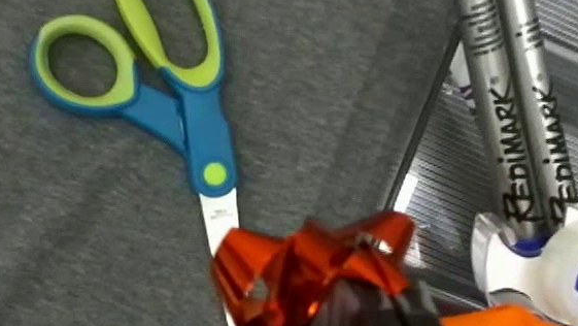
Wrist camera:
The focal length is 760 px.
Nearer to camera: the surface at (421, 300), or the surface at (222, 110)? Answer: the surface at (421, 300)
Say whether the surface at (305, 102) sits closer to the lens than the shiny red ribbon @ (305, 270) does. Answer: nope
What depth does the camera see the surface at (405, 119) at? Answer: 35.8 cm
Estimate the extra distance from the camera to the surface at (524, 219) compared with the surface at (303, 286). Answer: 14.4 cm
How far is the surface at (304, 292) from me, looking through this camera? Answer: 16.5 cm
